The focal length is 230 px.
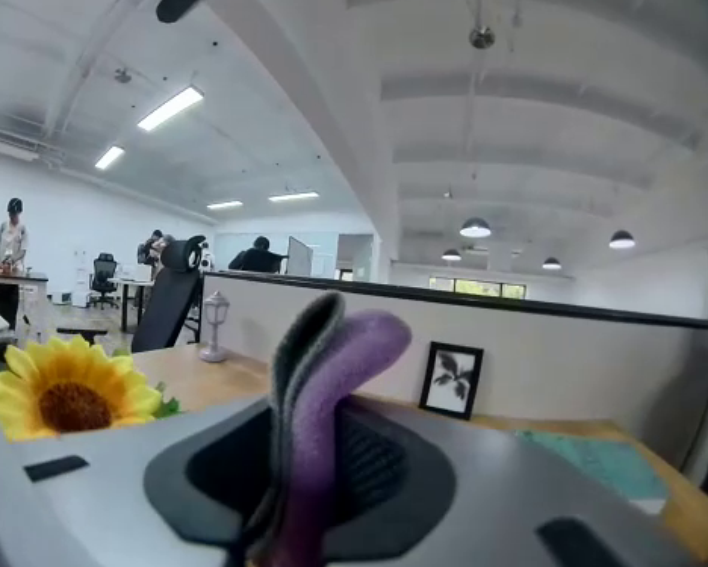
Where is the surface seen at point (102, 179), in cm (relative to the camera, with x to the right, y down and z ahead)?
(-532.5, -234.9, 277.2)

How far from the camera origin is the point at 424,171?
4.043m

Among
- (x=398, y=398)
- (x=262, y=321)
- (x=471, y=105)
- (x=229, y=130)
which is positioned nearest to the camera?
(x=398, y=398)

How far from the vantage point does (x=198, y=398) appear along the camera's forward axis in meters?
0.335

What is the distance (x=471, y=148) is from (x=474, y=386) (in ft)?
13.458

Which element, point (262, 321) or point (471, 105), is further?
point (471, 105)

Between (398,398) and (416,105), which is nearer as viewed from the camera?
(398,398)

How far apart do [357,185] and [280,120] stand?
1.881 m

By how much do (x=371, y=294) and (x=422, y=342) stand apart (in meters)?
0.159

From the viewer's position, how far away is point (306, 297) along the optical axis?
57.7 centimetres

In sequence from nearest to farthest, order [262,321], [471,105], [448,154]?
[262,321]
[471,105]
[448,154]

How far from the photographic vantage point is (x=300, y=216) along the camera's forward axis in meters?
5.123

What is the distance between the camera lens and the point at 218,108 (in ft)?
8.095

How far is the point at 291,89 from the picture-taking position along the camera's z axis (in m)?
1.079

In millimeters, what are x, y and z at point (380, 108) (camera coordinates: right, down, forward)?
(462, -2376, 2700)

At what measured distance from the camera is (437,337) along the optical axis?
498 mm

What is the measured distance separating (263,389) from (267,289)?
0.277m

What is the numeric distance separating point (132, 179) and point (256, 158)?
3255 millimetres

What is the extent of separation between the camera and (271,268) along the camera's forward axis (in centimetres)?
131.9

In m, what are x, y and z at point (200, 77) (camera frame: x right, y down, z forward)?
(-1.827, -2.725, 1.872)

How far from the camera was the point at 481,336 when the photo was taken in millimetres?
476

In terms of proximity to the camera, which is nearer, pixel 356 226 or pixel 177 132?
pixel 177 132

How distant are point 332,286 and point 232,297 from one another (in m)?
0.330
